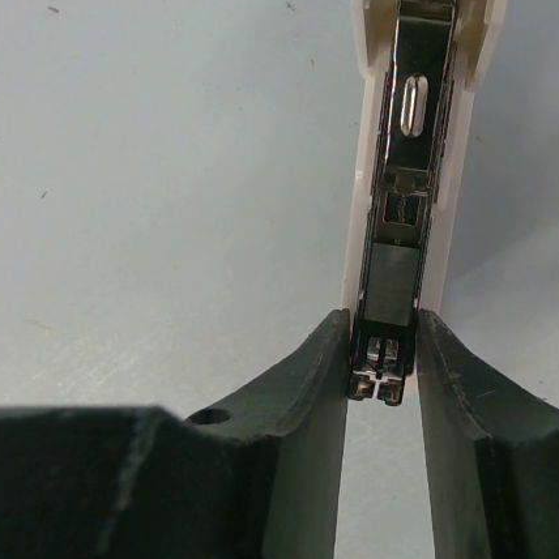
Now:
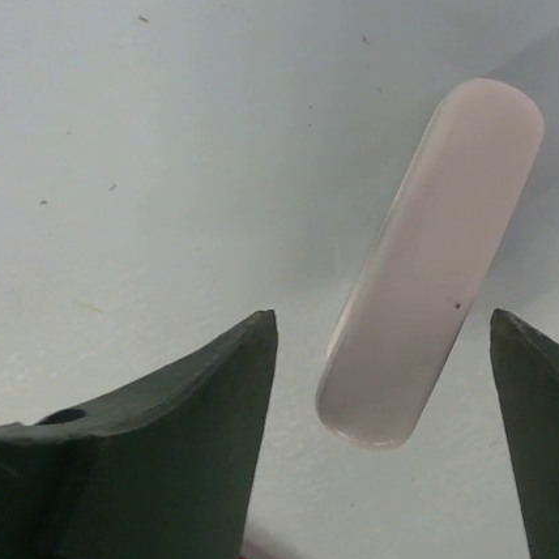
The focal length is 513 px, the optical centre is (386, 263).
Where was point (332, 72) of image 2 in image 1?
[257, 47]
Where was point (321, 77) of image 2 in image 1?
[247, 54]
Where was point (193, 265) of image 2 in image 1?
[135, 272]
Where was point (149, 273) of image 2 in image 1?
[91, 284]
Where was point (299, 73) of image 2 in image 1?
[223, 52]
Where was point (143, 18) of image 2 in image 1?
[53, 9]
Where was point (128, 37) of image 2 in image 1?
[40, 31]
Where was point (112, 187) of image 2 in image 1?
[44, 194]
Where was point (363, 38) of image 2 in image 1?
[288, 5]
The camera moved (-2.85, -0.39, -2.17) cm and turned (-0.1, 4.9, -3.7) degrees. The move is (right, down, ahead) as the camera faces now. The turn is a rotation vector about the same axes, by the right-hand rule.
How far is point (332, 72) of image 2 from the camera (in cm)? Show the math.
Same point in image 1: (257, 47)
Lens distortion: small
With the camera's turn undone = (257, 47) rotated by (0.1, -4.9, 3.7) degrees = (224, 31)
Shift in x = 224 - 332 = -108 px
Pixels from centre = 224 - 386 = -162 px
Depth = (focal length × move right - pixels from centre × move ahead) / shift = (513 × (-2.85) - (-162) × (-2.17)) / (-108) = (-1462.05 - 351.54) / (-108) = -1813.59 / (-108) = 16.8 cm
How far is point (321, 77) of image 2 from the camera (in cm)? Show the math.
Same point in image 1: (247, 54)
Lens distortion: small
With the camera's turn undone = (247, 54) rotated by (0.1, -4.9, 3.7) degrees = (213, 37)
Shift in x = 213 - 321 = -108 px
Pixels from centre = 213 - 386 = -173 px
Depth = (focal length × move right - pixels from centre × move ahead) / shift = (513 × (-2.85) - (-173) × (-2.17)) / (-108) = (-1462.05 - 375.41) / (-108) = -1837.46 / (-108) = 17.0 cm
